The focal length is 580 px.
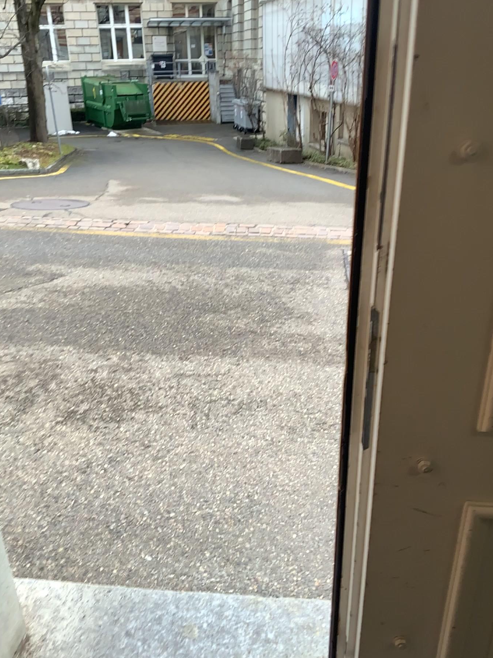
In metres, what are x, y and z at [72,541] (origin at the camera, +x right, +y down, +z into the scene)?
(-0.63, 0.77, 2.13)

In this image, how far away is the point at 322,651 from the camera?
158 cm

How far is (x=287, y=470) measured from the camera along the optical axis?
2.54 m

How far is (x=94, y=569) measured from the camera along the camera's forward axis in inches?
78.9

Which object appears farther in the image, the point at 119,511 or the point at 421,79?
the point at 119,511

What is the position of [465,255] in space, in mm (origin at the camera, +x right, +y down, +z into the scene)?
(251, -84, 668)

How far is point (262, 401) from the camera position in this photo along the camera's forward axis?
3.05 m

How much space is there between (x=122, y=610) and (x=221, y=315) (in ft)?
8.46

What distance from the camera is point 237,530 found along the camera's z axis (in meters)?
2.20

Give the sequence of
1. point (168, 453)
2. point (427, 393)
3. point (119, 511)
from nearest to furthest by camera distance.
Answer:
point (427, 393), point (119, 511), point (168, 453)

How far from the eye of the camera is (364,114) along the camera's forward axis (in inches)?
27.9

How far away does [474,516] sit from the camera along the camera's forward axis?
811 mm

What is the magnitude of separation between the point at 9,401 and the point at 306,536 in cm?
172

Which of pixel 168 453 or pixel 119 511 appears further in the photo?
pixel 168 453

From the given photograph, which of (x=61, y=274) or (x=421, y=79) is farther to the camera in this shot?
(x=61, y=274)

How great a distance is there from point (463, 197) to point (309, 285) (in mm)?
4069

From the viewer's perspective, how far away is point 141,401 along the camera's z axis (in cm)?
304

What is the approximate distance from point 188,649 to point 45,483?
1101 millimetres

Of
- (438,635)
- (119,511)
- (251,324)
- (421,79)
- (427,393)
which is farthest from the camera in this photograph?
(251,324)

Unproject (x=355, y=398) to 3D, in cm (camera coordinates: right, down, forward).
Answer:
(15, 10, 83)

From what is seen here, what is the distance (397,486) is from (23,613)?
4.57 ft

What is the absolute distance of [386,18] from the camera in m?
0.63

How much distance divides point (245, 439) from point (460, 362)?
208cm
